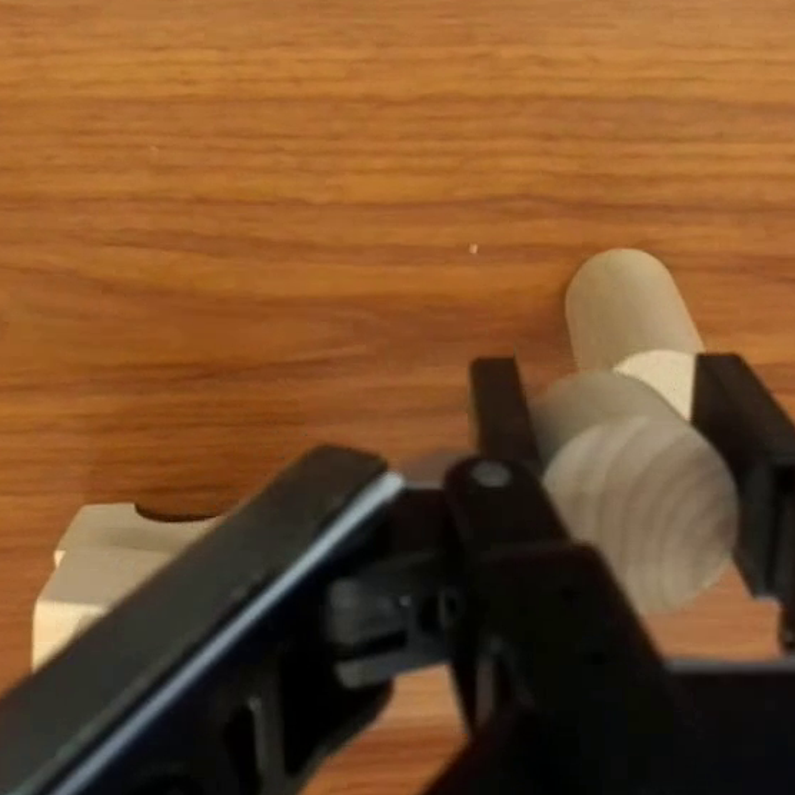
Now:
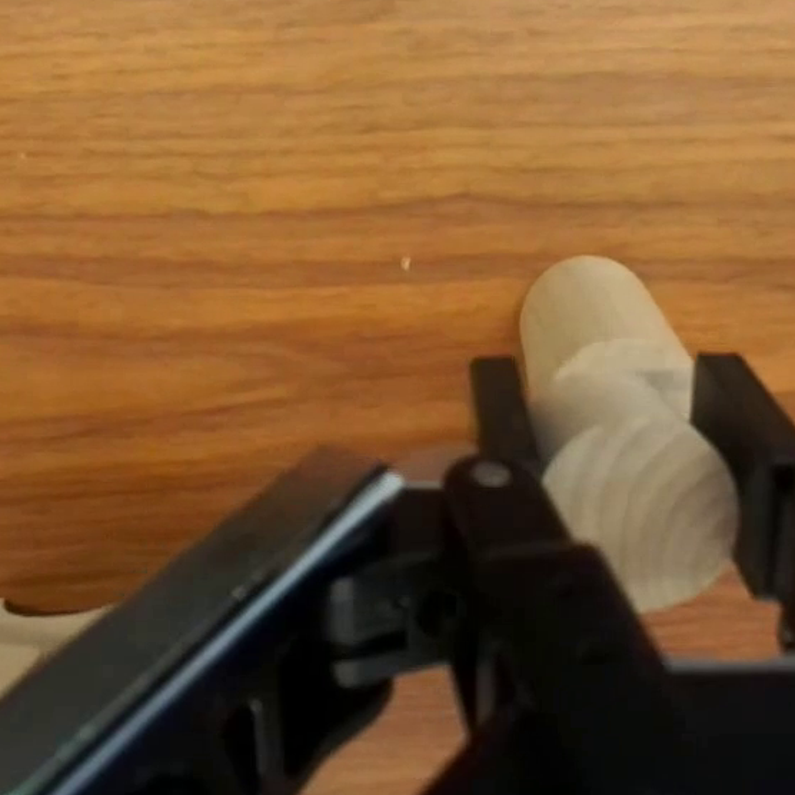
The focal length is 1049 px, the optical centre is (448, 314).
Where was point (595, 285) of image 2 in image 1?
[629, 278]
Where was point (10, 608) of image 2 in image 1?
[141, 512]
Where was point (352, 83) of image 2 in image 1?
[436, 98]
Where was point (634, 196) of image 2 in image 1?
[667, 201]
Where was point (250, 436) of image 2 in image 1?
[337, 384]
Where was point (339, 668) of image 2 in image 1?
on the gripper
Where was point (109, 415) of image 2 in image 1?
[221, 363]
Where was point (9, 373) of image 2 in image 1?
[139, 327]
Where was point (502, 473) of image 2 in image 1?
on the gripper
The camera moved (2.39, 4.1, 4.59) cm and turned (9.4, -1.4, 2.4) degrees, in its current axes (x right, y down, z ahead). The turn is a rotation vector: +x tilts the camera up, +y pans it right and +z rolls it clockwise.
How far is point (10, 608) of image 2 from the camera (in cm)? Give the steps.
Match in image 1: (141, 512)
Lens distortion: small
With the camera's turn undone = (141, 512) rotated by (-9.4, 1.4, -2.4) degrees = (168, 709)
Shift in x = 168 - 10 = 158 px
Pixels from centre = 168 - 448 = -280 px
Depth = (focal length * move right - pixels from centre * move ahead) / shift = (1049 * 2.39 - (-280) * 4.59) / 158 = (2507.11 - (-1285.2)) / 158 = 3792.31 / 158 = 24.0 cm
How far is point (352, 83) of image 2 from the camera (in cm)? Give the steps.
Match in image 1: (436, 98)
Lens distortion: small
With the camera's turn undone = (436, 98) rotated by (-9.4, 1.4, -2.4) degrees = (456, 273)
Shift in y = 273 - 83 = 190 px
Pixels from centre = 273 - 314 = -41 px
Depth = (focal length * move down - pixels from centre * move ahead) / shift = (1049 * 4.1 - (-41) * 4.59) / 190 = (4300.9 - (-188.19)) / 190 = 4489.09 / 190 = 23.6 cm
